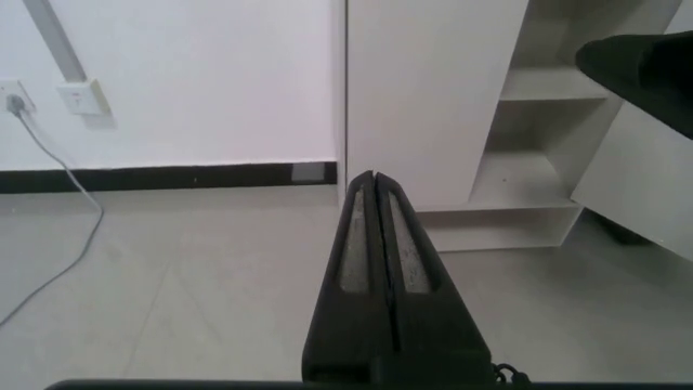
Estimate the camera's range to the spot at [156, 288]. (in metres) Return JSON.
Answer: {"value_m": 0.652}
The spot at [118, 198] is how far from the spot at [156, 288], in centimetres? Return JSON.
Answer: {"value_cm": 29.3}
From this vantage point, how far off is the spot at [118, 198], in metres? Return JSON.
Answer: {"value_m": 0.819}
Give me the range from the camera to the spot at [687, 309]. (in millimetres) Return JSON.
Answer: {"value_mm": 641}
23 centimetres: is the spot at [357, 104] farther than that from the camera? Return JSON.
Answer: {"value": true}
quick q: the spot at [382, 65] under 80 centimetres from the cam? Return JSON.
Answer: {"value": true}
